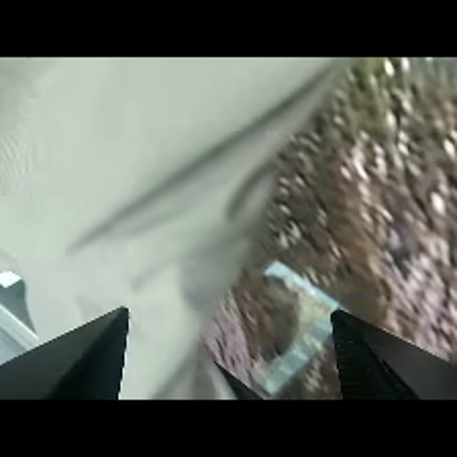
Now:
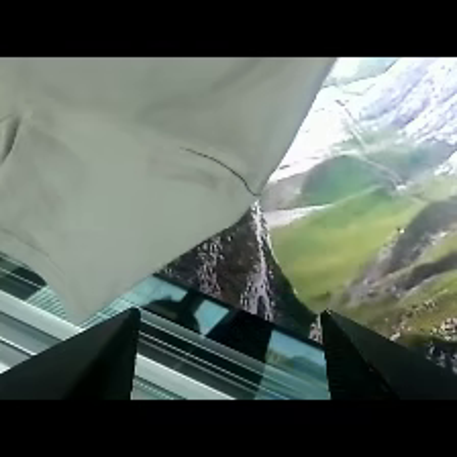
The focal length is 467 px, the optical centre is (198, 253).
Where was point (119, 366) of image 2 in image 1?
on the gripper
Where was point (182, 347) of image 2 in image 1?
out of view
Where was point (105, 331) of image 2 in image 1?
on the gripper
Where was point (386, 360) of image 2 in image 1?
on the gripper
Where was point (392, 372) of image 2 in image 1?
on the gripper
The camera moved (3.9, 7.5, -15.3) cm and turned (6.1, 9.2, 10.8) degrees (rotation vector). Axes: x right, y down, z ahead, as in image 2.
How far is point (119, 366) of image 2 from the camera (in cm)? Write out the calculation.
In image 1: it moves with the camera, so can't triangulate
Depth by eye ≈ 14.9 cm
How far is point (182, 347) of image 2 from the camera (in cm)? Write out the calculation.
In image 1: out of view, so can't triangulate
Depth by eye ≈ 38.8 cm
